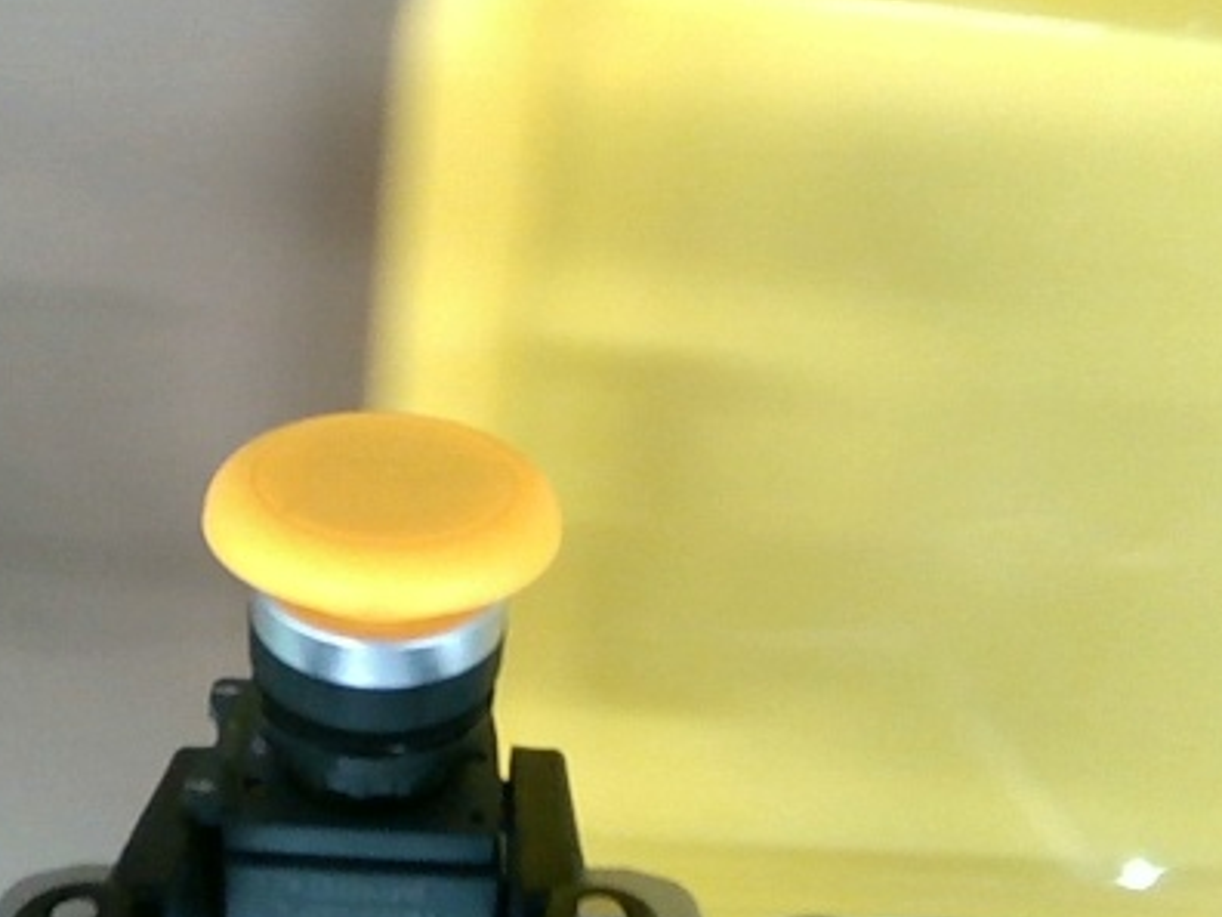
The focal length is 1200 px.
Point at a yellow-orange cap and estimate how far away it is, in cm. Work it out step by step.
Position in the image: (390, 523)
Edge pixels: (205, 526), (560, 526)
Size in the image = 560 - 205 = 355 px
Actual size ~ 3.7 cm
Distance from the camera = focal length * actual size / size in the image = 1200 * 3.7 / 355 = 12.5 cm
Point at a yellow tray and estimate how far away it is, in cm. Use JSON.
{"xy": [924, 230], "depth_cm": 23.2}
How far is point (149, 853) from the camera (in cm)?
13.0
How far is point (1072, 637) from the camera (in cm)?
26.6
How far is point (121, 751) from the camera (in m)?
0.27
